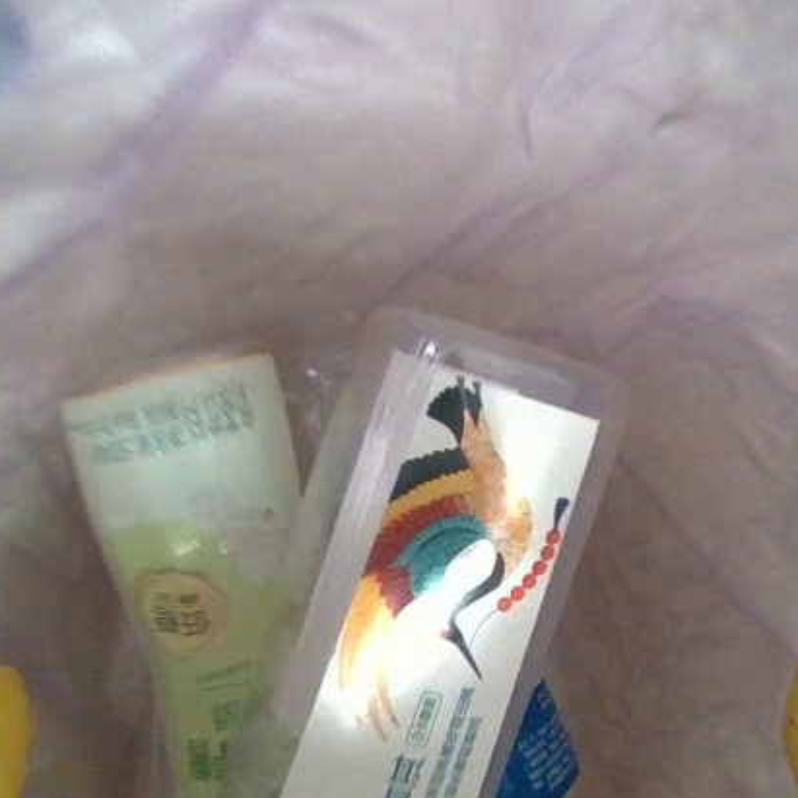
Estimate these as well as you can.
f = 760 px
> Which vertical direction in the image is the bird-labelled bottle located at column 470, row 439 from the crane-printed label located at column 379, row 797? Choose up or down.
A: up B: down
A: up
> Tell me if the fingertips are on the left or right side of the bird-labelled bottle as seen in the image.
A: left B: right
A: left
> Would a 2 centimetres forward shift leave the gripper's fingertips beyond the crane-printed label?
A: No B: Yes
A: No
